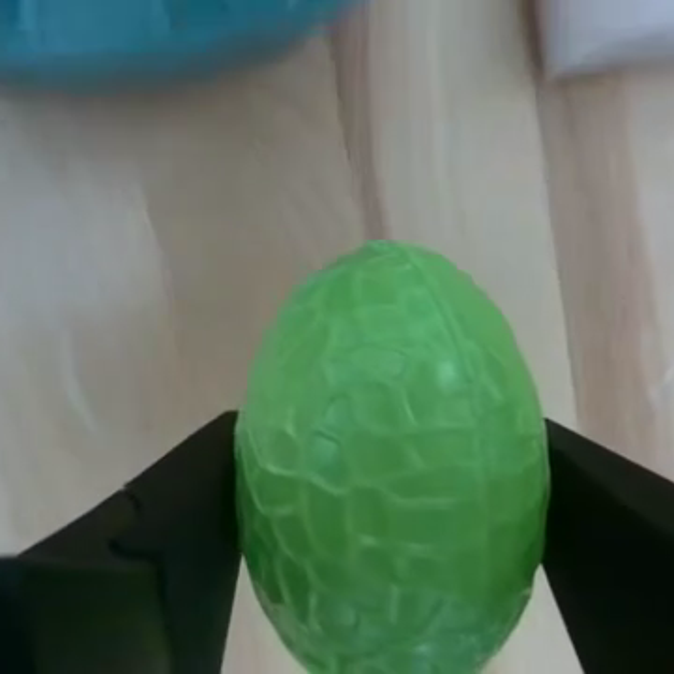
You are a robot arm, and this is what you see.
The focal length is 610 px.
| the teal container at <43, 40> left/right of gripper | left |
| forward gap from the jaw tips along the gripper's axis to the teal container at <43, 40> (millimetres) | 35 |
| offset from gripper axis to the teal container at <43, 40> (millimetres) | 69 left, then 71 up |
